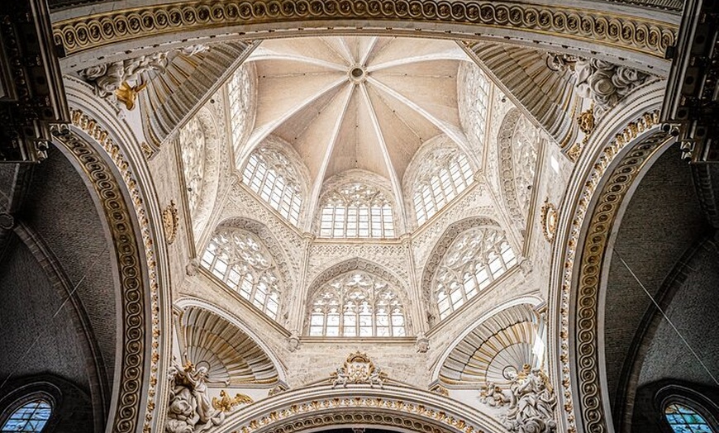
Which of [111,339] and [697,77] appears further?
[111,339]

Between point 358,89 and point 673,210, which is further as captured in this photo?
point 358,89

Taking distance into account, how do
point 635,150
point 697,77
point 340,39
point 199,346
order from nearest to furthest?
point 697,77 < point 635,150 < point 199,346 < point 340,39

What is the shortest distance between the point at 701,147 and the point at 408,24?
4319mm

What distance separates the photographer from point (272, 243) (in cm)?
2047

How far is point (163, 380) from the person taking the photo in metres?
13.5

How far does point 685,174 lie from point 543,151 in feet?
10.7

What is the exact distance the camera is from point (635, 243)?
1328cm

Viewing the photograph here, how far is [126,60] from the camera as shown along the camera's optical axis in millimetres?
10008

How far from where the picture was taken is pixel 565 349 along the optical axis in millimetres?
13531

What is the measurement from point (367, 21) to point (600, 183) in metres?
5.69

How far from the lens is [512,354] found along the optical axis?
650 inches

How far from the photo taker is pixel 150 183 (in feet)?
42.7

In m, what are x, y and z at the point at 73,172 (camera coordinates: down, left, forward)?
(-0.85, 5.50, 12.30)

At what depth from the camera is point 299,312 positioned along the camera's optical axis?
1844 cm

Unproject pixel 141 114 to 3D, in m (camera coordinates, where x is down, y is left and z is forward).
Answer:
(-1.97, 4.21, 12.36)

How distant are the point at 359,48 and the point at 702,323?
16.0 metres

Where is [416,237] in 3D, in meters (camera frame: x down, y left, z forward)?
(0.70, -1.88, 21.20)

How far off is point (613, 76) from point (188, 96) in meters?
8.33

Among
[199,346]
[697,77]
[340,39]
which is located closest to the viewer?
[697,77]

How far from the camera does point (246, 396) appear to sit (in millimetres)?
15367

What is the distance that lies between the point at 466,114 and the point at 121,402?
48.9 ft
